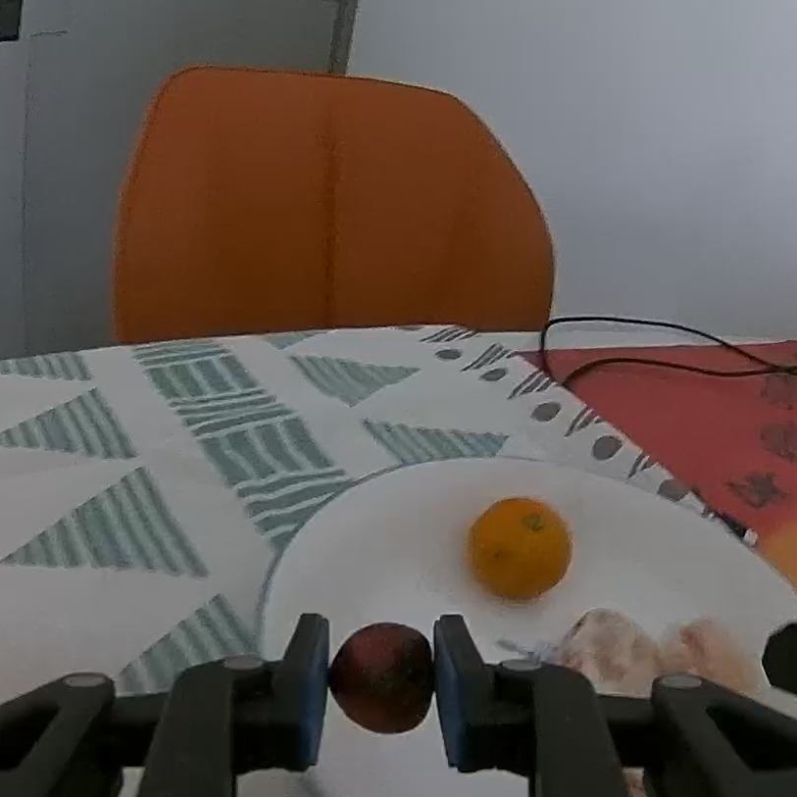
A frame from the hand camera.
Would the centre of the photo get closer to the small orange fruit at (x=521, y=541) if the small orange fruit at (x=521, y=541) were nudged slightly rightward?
no
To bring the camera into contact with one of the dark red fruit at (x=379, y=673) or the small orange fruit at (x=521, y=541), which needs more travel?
the small orange fruit
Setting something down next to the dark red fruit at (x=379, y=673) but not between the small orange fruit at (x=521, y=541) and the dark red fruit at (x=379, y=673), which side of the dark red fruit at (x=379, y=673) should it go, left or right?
left
